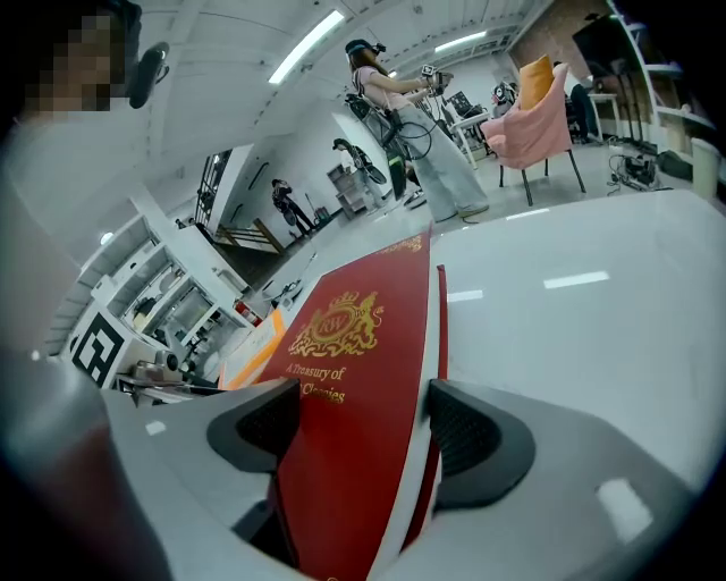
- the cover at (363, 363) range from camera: 0.10 metres.
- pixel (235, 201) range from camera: 4.54 metres.
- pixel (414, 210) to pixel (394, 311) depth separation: 1.80 metres.
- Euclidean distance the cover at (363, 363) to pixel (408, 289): 0.06 metres.
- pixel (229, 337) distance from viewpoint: 1.89 metres.
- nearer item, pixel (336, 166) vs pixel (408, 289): Pixel (408, 289).
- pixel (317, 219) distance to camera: 4.39 metres.
